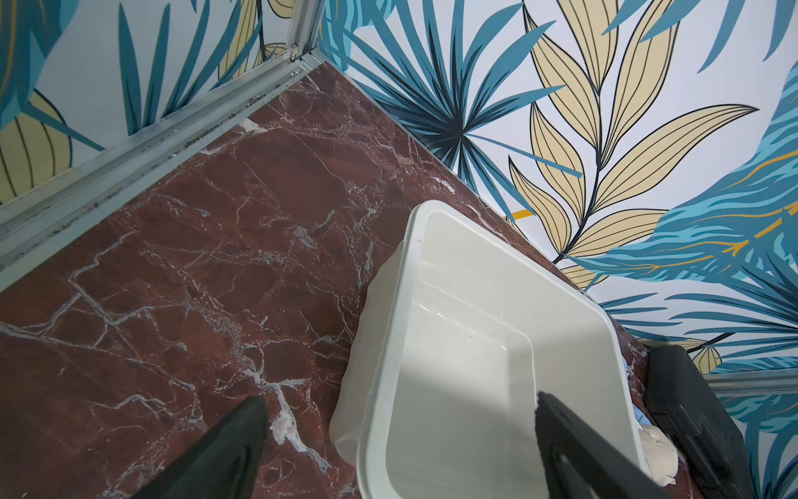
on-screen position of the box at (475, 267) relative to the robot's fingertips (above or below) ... above
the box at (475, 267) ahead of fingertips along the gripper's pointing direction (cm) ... 20.1
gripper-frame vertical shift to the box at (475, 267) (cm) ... down 6.7
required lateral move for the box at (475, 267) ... right
